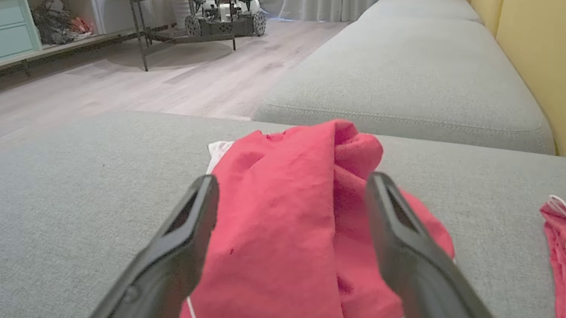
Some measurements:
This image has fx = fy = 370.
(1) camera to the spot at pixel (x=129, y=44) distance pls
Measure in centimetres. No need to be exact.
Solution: Somewhere near 272 cm.
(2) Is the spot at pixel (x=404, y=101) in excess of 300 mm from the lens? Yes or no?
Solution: Yes.
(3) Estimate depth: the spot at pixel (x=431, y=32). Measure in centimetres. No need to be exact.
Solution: It's roughly 110 cm from the lens.
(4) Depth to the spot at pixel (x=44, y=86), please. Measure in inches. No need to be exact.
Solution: The depth is 76 in.
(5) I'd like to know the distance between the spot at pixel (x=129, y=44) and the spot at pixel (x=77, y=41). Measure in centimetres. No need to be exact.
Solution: approx 57 cm
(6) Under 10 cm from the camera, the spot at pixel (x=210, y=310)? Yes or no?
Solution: No.
